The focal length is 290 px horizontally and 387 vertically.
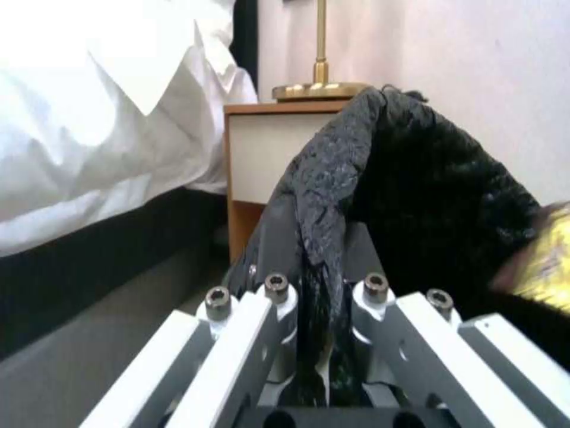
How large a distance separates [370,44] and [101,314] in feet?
2.62

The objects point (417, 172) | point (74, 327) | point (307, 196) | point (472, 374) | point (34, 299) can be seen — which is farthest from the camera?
point (74, 327)

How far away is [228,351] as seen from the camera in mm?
68

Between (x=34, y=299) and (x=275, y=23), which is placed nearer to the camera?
(x=34, y=299)

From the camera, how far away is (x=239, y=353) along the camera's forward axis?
0.222 feet

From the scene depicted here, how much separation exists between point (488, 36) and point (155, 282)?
0.90 m

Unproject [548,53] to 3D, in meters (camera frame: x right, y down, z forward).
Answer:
(0.583, -0.273, 0.639)

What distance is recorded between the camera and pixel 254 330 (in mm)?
73

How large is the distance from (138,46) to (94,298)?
1.073ft

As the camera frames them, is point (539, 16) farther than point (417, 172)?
Yes

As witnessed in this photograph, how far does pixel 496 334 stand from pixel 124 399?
0.285ft

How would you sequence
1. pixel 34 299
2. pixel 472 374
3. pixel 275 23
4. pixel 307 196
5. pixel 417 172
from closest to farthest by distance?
pixel 472 374 → pixel 307 196 → pixel 417 172 → pixel 34 299 → pixel 275 23

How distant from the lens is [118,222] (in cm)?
50.5

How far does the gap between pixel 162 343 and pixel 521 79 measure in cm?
87.0

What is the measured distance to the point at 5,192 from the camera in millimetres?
322

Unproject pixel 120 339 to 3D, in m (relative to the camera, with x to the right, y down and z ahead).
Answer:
(-0.337, 0.186, 0.583)

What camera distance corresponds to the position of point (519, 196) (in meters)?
0.19

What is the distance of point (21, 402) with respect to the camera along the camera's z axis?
409 millimetres

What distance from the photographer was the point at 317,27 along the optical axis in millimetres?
648

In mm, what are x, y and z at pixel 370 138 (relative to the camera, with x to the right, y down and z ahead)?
(41, -29, 141)

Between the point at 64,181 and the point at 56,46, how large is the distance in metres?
0.13

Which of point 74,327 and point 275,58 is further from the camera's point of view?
point 275,58

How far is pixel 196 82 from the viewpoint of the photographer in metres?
0.46
